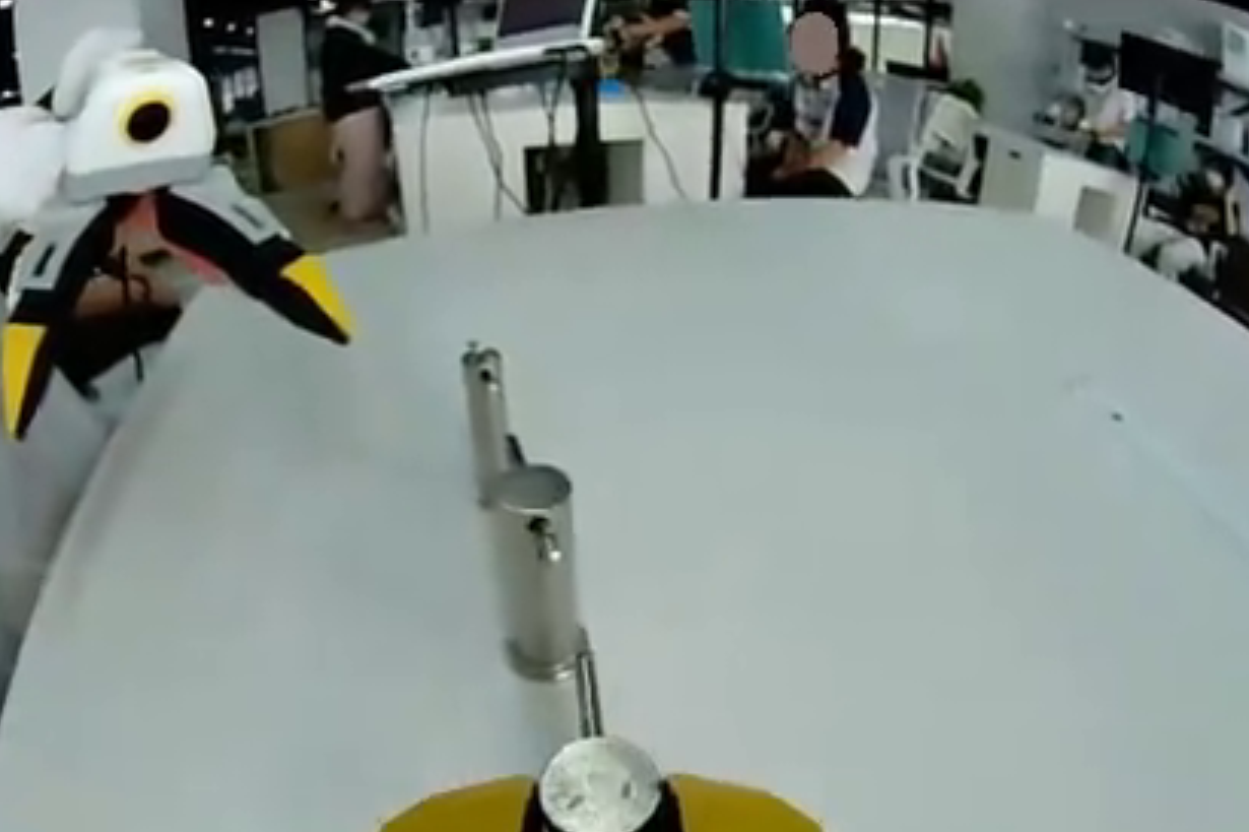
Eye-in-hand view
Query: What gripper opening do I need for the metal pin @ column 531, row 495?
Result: Around 19 mm across.
